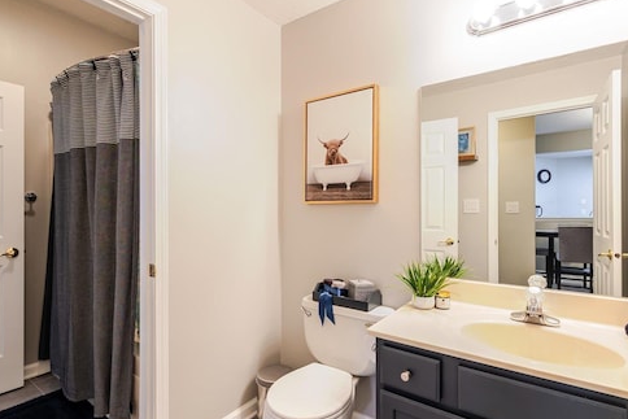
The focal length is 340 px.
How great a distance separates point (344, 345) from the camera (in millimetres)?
1721

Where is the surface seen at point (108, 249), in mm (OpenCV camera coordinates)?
(-1106, 215, 1819)

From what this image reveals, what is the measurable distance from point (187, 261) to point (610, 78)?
6.31 feet

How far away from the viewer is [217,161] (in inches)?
71.5

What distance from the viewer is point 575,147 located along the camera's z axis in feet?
4.53

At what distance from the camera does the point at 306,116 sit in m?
2.06

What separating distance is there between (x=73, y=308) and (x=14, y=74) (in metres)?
1.63

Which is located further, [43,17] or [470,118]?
[43,17]

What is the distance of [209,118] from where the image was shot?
5.82 feet

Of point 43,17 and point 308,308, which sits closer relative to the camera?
point 308,308

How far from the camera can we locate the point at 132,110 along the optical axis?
174cm

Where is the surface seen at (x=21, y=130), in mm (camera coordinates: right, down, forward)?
(-1918, -519, 2204)

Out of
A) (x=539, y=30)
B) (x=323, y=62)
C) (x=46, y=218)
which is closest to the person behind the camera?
(x=539, y=30)

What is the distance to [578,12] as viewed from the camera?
1.34 metres

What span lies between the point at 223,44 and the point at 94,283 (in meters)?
1.48

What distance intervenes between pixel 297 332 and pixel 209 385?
595 millimetres

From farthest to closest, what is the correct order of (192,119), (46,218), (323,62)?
1. (46,218)
2. (323,62)
3. (192,119)

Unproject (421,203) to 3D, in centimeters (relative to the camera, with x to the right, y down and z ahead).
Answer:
(52, -3, 168)

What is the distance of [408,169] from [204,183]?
41.0 inches

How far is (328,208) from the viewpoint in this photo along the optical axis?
2008 mm

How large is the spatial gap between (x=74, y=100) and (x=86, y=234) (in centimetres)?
80

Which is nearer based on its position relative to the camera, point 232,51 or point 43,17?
point 232,51

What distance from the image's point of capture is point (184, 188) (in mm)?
1654
